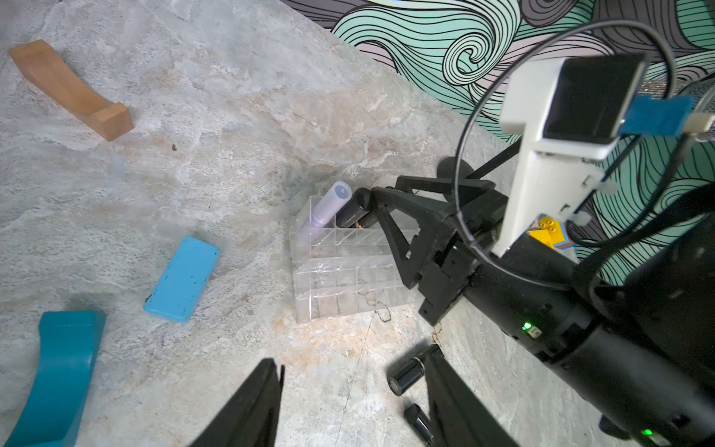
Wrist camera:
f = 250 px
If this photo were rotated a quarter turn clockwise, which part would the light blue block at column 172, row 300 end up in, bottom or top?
Top.

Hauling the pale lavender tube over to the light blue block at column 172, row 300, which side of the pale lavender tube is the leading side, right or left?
Left.

